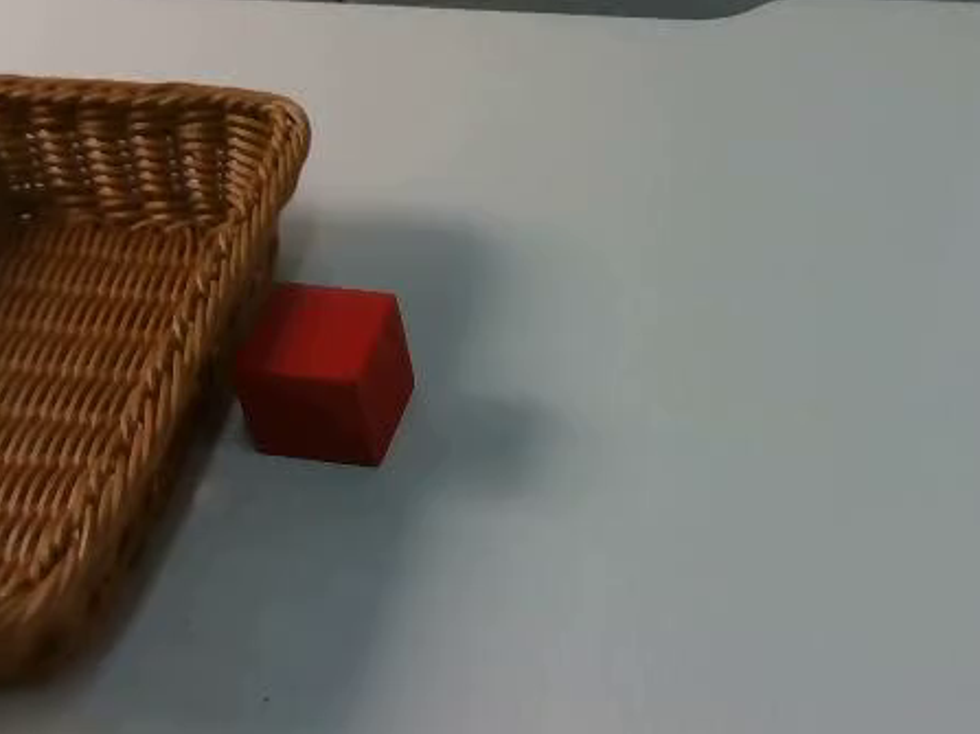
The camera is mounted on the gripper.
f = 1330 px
How much distance lies between the basket at [86, 325] and the cube at [325, 373], point to point? Tell me briefly. Answer: That's roughly 15 cm.
What is the distance between the camera and the cube at [325, 373]? Tell me briefly. Answer: It's roughly 49 cm from the lens.
Depth reading at the basket at [86, 325]? Tell me briefly. Answer: It's roughly 57 cm from the lens.
